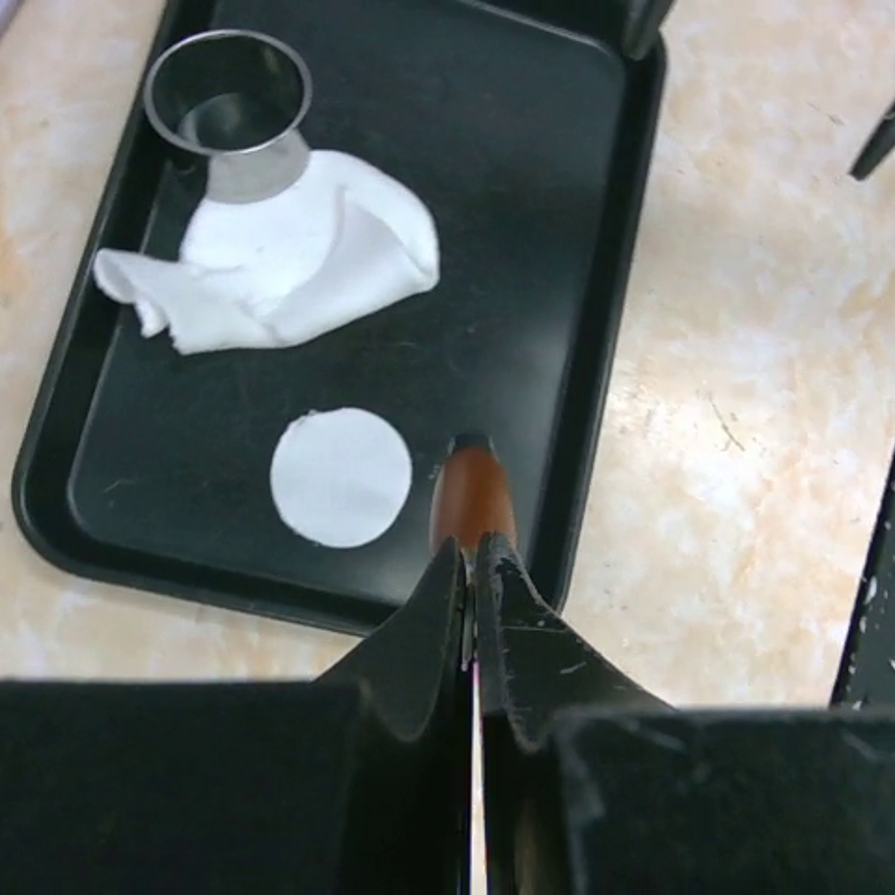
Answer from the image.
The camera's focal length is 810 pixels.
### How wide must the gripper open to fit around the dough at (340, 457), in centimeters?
6.4 centimeters.

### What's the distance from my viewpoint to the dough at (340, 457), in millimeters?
374 millimeters.

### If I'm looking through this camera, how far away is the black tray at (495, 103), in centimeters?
41.7 centimeters.

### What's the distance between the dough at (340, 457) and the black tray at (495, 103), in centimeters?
20.2 centimeters.

